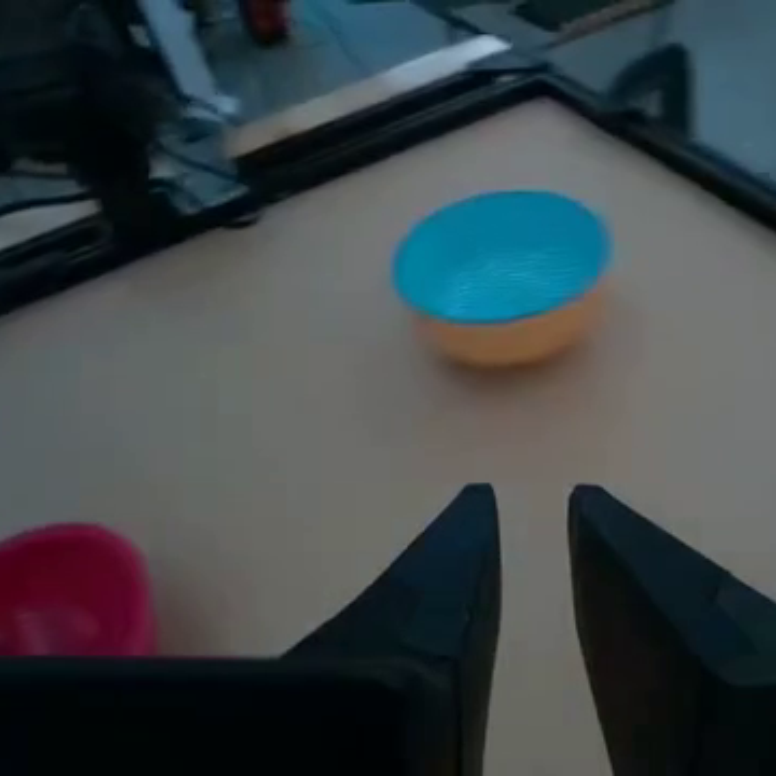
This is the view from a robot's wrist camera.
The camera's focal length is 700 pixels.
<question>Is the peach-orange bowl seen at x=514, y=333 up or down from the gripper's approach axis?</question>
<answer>Down.</answer>
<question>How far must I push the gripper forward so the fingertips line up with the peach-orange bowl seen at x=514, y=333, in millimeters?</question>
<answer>249 millimeters.</answer>
